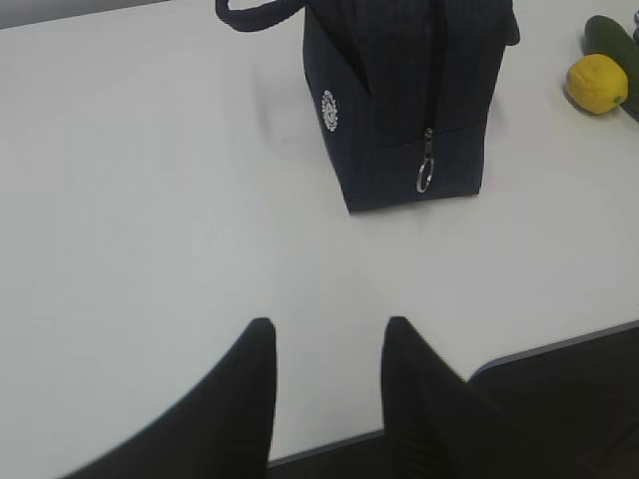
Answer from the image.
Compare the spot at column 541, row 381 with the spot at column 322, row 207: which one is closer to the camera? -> The spot at column 541, row 381 is closer to the camera.
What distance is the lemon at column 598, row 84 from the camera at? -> That's 45.7 cm.
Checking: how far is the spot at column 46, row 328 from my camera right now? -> I'd say 36.0 cm.
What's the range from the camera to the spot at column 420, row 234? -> It's 40.5 cm away.
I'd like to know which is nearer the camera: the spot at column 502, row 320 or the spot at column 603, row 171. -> The spot at column 502, row 320 is closer to the camera.
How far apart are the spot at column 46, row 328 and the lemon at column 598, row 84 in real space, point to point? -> Close to 50.9 cm.
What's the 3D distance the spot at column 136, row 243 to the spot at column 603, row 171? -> ~41.1 cm
